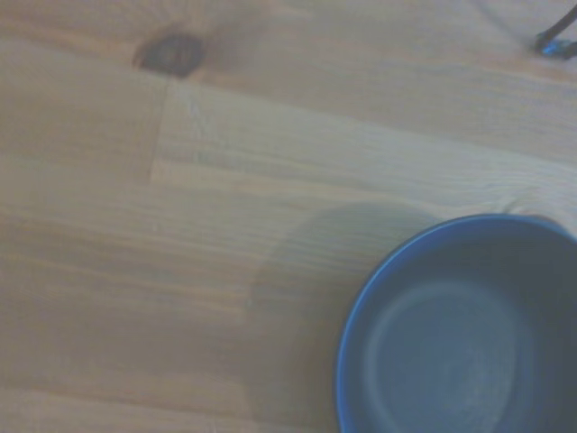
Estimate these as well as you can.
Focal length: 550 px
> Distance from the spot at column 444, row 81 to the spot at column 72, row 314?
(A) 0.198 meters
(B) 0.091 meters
(A) 0.198 meters
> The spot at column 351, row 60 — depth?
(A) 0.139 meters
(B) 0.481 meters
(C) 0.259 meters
(C) 0.259 meters
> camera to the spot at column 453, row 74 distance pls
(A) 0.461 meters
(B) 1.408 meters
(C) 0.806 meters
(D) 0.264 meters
(D) 0.264 meters
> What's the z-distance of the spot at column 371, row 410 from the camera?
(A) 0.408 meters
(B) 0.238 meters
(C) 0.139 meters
(B) 0.238 meters
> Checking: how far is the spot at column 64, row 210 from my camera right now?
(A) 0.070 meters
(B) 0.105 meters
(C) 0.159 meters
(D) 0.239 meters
(D) 0.239 meters
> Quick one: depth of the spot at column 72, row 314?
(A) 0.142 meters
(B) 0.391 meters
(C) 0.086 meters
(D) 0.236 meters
(D) 0.236 meters
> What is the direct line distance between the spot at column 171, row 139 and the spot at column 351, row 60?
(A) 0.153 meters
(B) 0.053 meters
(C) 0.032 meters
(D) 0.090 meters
(D) 0.090 meters
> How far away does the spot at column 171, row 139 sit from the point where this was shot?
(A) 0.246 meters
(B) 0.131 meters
(A) 0.246 meters
